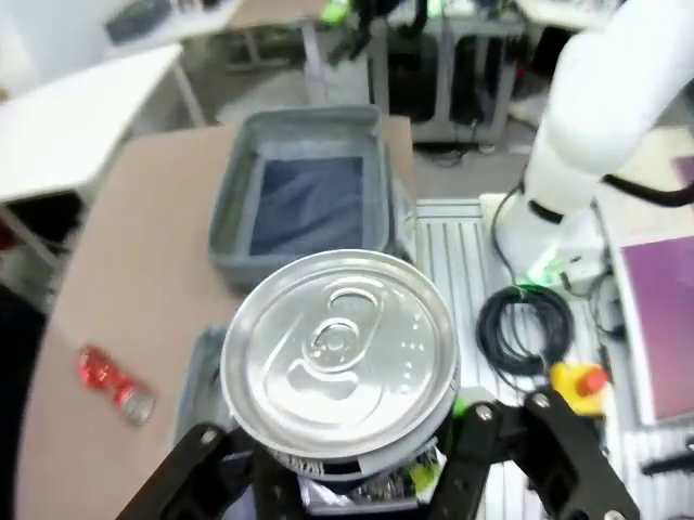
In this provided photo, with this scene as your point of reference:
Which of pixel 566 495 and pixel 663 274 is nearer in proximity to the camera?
pixel 566 495

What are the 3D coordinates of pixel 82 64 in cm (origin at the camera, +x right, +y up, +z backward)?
(-126.7, 96.9, -139.5)

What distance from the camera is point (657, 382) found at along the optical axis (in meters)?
0.47

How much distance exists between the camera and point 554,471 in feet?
0.27

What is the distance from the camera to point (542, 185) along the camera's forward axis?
0.50 meters

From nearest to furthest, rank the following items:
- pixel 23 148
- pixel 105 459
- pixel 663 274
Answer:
pixel 105 459, pixel 663 274, pixel 23 148

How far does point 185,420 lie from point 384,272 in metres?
0.33

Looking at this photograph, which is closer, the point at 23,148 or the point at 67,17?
the point at 23,148

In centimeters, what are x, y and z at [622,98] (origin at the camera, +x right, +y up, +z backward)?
(27.0, 16.6, -29.3)

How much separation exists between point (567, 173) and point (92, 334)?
2.321 ft

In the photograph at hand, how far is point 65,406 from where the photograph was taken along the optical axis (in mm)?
443

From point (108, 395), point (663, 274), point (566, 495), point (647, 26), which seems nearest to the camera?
point (566, 495)

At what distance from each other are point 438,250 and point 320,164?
25.8cm

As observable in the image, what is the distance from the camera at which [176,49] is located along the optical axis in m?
1.00

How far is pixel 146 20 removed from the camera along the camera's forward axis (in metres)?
1.27

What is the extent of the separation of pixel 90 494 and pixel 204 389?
0.838 ft

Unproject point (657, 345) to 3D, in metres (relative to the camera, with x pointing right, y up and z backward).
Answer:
(0.509, -0.128, -0.495)

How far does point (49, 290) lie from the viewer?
1.60 metres

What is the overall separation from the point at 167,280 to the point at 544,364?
1.921 feet

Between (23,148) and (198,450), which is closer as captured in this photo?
(198,450)

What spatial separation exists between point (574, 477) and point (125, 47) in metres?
1.86

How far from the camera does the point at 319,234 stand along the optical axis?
551mm

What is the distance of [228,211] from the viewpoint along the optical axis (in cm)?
53.1
